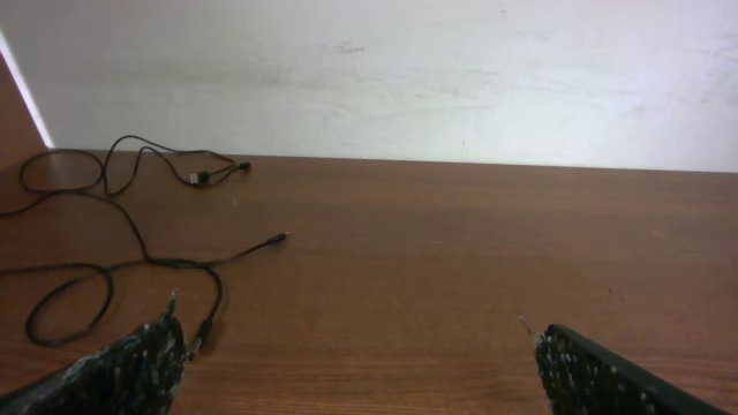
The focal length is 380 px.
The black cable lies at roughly 51.1cm from the camera.
